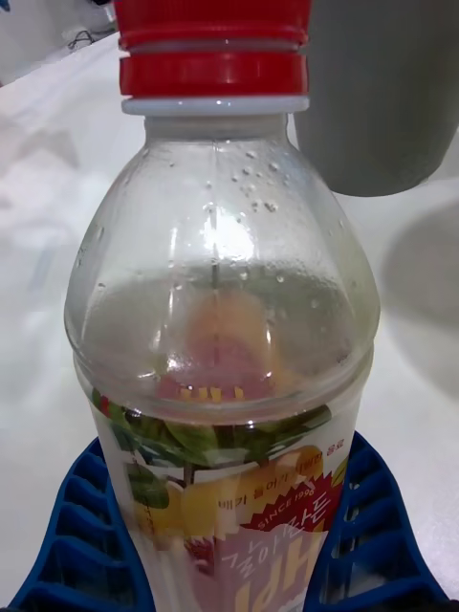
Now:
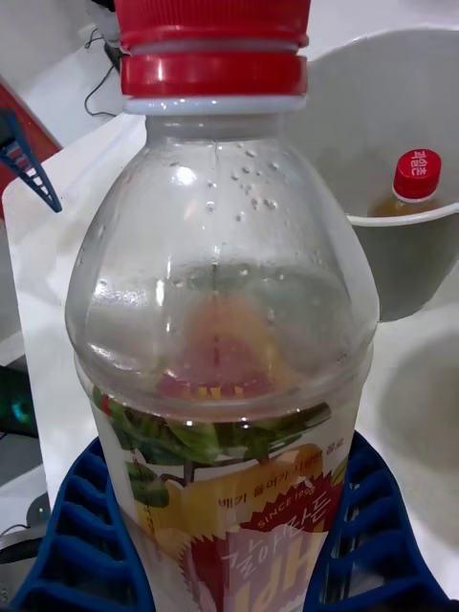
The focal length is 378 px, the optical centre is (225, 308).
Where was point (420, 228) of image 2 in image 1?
out of view
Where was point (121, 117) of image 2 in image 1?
[98, 44]
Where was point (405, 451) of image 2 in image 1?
[416, 317]
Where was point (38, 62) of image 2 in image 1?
[19, 57]
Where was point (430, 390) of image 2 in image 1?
[440, 255]
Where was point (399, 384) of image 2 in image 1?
[403, 252]
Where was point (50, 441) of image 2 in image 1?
out of view
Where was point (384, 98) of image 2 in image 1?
out of view
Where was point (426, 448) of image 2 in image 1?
[440, 312]
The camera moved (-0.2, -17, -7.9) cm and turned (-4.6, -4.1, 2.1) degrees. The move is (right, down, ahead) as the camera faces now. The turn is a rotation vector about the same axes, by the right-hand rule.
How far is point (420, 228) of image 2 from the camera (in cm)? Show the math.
Match in image 1: out of view, so can't triangulate
Depth by eye ≈ 24.7 cm
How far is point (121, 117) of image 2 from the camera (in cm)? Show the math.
Match in image 1: (98, 44)
Lens distortion: too large to triangulate
Depth by eye ≈ 78.8 cm
